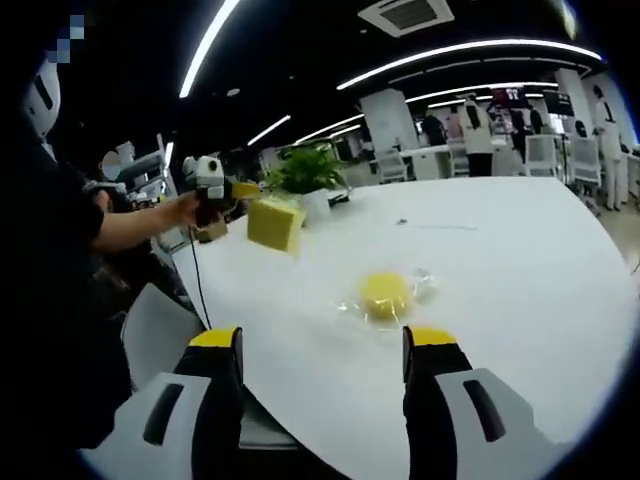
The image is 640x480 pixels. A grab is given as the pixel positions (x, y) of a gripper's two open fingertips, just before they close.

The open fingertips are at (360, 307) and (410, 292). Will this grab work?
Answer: Yes

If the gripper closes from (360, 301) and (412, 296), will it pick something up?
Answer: Yes

